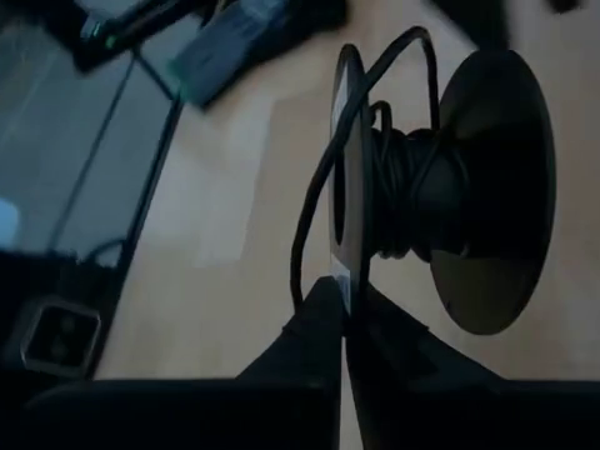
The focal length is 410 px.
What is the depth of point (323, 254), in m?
0.233
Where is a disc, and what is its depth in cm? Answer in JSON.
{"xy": [495, 114], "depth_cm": 10.0}
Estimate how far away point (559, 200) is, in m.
0.179
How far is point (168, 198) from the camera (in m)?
0.344
